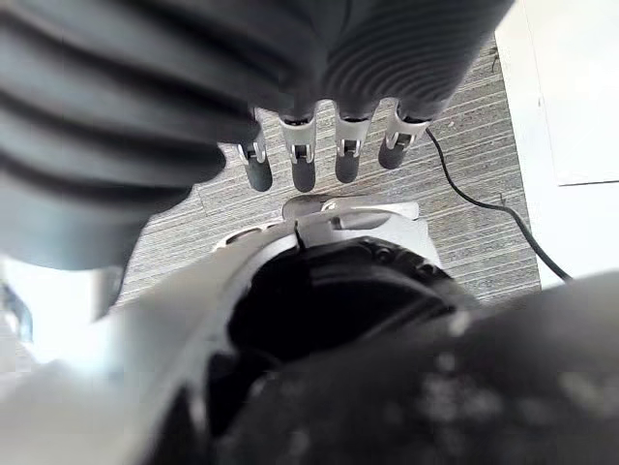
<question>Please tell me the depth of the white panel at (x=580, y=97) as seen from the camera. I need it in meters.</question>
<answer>0.422 m.</answer>
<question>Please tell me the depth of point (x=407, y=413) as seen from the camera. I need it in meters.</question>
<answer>0.030 m.</answer>
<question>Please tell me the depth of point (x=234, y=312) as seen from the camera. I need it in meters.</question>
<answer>0.075 m.</answer>
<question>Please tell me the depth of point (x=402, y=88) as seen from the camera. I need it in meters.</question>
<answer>0.079 m.</answer>
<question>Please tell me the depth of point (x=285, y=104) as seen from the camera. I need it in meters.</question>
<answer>0.070 m.</answer>
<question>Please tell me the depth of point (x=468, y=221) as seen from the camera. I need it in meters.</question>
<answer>0.634 m.</answer>
